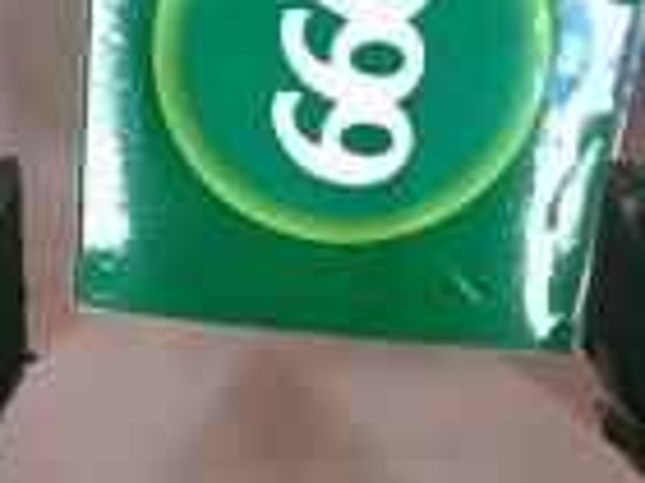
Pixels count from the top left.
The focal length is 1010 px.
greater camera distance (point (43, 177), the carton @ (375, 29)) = point (43, 177)
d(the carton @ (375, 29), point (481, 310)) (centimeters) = 4
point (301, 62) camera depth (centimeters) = 14
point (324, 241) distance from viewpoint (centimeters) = 15
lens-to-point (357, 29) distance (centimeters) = 14
